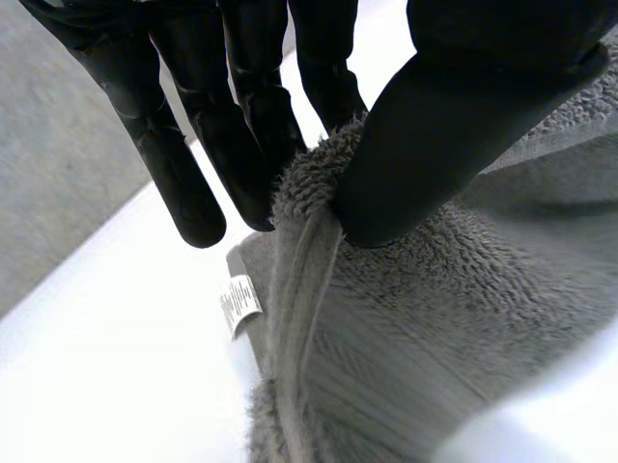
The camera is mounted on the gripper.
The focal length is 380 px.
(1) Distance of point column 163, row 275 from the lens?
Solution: 43.0cm.
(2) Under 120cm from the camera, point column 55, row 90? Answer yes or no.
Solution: Yes.
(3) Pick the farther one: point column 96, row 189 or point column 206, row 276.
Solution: Point column 96, row 189.
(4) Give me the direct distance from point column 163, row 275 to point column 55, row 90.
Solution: 35.3cm.
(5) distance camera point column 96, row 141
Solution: 59.9cm.
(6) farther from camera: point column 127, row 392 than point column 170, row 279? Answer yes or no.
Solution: No.
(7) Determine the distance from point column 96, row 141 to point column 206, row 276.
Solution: 36.9cm.
